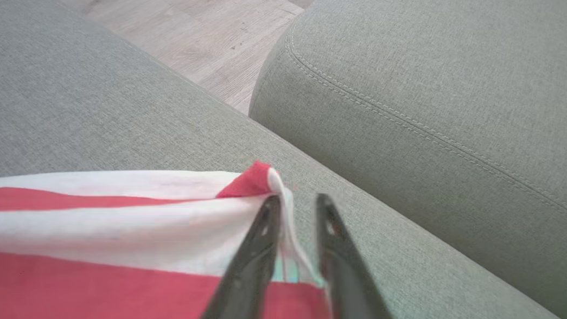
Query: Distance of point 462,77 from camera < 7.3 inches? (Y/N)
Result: N.
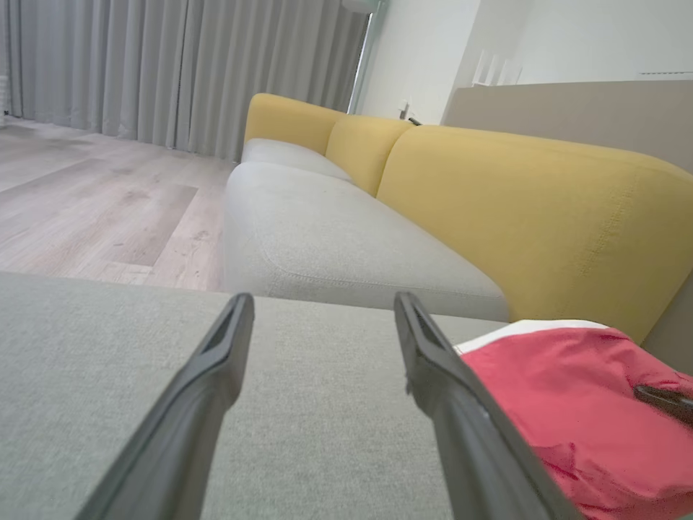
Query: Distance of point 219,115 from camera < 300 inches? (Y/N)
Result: Y.
